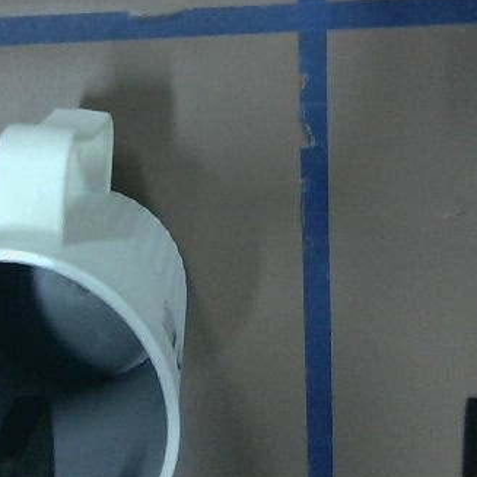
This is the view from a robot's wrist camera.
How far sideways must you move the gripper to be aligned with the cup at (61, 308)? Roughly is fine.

Left 6cm

